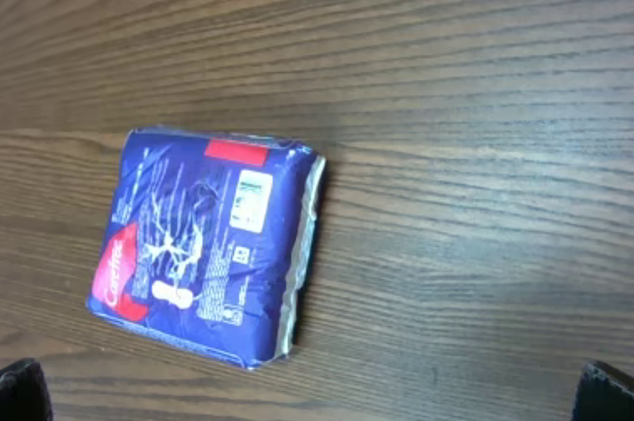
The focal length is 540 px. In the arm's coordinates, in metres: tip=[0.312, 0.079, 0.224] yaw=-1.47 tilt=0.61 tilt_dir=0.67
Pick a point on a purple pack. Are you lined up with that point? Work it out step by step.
Purple pack: pixel (199, 276)
Spot straight below the gripper: (452, 283)
Gap right in the image ~ -0.130 m
Gap up in the image ~ 0.003 m
Image right, in the arm's axes = (cos(yaw), sin(yaw)) = (cos(-1.47), sin(-1.47)) = (0.101, -0.995)
Image up, in the arm's axes = (-sin(yaw), cos(yaw)) = (0.995, 0.101)
Move = gap right * image right + gap up * image up = -0.130 * (0.101, -0.995) + 0.003 * (0.995, 0.101) = (-0.010, 0.130) m
New position = tip + move = (0.312, 0.079) + (-0.010, 0.130) = (0.302, 0.209) m
Length of the move = sqrt((-0.010)**2 + 0.130**2) = 0.130 m
Lined up (within 0.02 m)? 0.130 >= 0.02, so no
